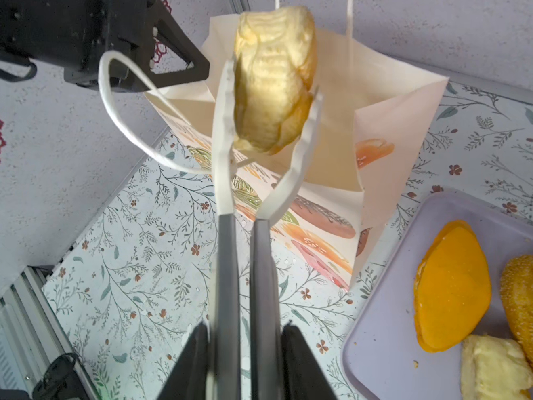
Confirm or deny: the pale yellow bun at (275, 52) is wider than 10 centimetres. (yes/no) No
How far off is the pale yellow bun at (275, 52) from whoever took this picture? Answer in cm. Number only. 13.5
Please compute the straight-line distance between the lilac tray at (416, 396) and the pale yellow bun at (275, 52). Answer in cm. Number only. 37.4
